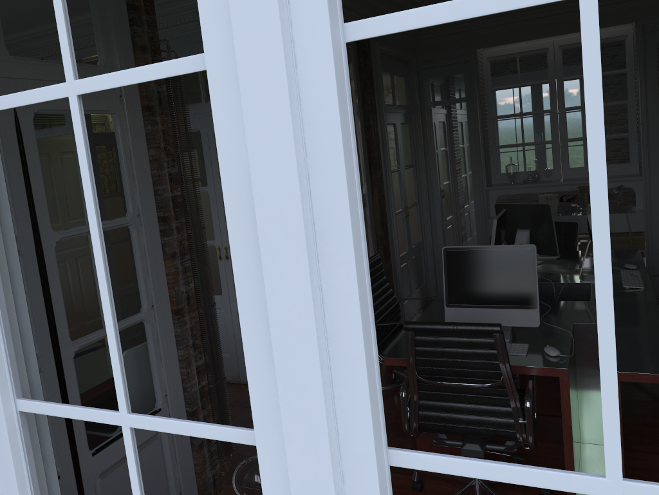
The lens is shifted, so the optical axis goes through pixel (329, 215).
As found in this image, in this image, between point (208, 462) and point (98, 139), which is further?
point (208, 462)

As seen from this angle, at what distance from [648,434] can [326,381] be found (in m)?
3.28

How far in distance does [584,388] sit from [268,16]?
307 centimetres

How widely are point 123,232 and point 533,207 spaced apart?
311 centimetres

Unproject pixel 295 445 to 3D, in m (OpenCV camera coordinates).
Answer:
(-0.05, 0.31, 0.77)

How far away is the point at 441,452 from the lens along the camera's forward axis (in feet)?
10.7

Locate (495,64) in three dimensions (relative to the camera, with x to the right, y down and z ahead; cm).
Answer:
(182, -166, 625)

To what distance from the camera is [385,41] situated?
17.5 feet

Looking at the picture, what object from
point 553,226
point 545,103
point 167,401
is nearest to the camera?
point 167,401

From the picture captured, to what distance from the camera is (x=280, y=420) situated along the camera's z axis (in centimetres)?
79

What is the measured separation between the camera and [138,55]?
8.38 ft

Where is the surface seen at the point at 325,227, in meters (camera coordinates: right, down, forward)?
(-0.01, 0.02, 0.71)

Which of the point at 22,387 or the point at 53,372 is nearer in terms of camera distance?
the point at 22,387

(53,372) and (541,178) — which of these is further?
(541,178)

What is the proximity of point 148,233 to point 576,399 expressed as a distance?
232 centimetres

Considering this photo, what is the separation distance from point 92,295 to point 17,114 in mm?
753

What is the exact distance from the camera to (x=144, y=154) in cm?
257

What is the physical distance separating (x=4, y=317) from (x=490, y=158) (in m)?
5.91

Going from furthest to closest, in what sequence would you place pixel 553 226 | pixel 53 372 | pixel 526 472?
pixel 553 226 → pixel 53 372 → pixel 526 472

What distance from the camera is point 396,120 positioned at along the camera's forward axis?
5.65m

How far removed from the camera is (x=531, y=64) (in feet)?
20.0

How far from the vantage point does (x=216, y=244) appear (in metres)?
4.52

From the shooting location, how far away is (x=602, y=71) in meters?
5.83
